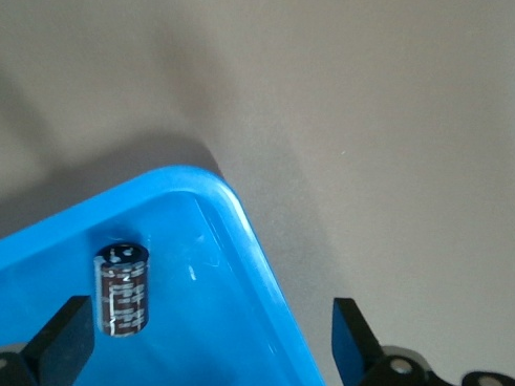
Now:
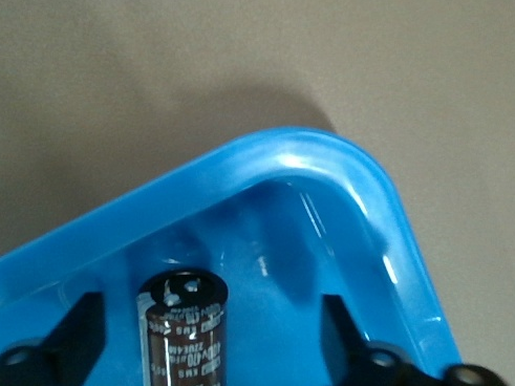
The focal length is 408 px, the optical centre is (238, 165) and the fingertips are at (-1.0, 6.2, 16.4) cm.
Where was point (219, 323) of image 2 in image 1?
[143, 272]
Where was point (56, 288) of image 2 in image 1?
[40, 254]
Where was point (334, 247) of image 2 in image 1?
[216, 234]
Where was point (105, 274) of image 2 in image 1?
[72, 245]
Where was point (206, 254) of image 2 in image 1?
[137, 234]
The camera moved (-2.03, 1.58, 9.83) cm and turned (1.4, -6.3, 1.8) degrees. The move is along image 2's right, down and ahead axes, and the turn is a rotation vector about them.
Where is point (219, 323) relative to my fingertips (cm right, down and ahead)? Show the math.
Match in image 1: (143, 272)
Lens distortion: small
Without the rotation = (143, 272) rotated by (-1.4, 6.3, -1.8) degrees = (192, 283)
Parallax in y = 283 − 323 = -40 px
Pixels from centre = 283 − 165 = 118 px
Depth = (focal length × move down − pixels from centre × move ahead) ÷ parallax = (408 × 1.58 − 118 × 9.83) ÷ (-40) = (644.64 − 1159.94) ÷ (-40) = -515.3 ÷ (-40) = 12.9 cm
Right of the camera = (x − centre x) × depth ÷ focal length = (219 − 238) × 12.9 ÷ 408 = -0.6 cm
Down from the camera = (y − centre y) × depth ÷ focal length = (323 − 165) × 12.9 ÷ 408 = 5.0 cm
From the fingertips = (right, down, depth) − fingertips = (-0.6, 5.0, 12.9) − (-1.0, 6.2, 16.4) = (0.4, -1.2, -3.5) cm
Between the fingers? maybe
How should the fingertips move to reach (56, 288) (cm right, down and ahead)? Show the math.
Match in image 1: (40, 254)
Lens distortion: small
Without the rotation = (40, 254) rotated by (-1.4, 6.3, -1.8) degrees = (95, 266)
Parallax in x = 95 − 56 = 39 px
Pixels from centre = 95 − 238 = -143 px
Depth = (focal length × move right − pixels from centre × move ahead) ÷ parallax = (408 × (-2.03) − (-143) × 9.83) ÷ 39 = (-828.24 − (-1405.69)) ÷ 39 = 577.45 ÷ 39 = 14.8 cm
Right of the camera = (x − centre x) × depth ÷ focal length = (56 − 238) × 14.8 ÷ 408 = -6.6 cm
Down from the camera = (y − centre y) × depth ÷ focal length = (288 − 165) × 14.8 ÷ 408 = 4.5 cm
From the fingertips = (right, down, depth) − fingertips = (-6.6, 4.5, 14.8) − (-1.0, 6.2, 16.4) = (-5.6, -1.7, -1.6) cm
Between the fingers? no
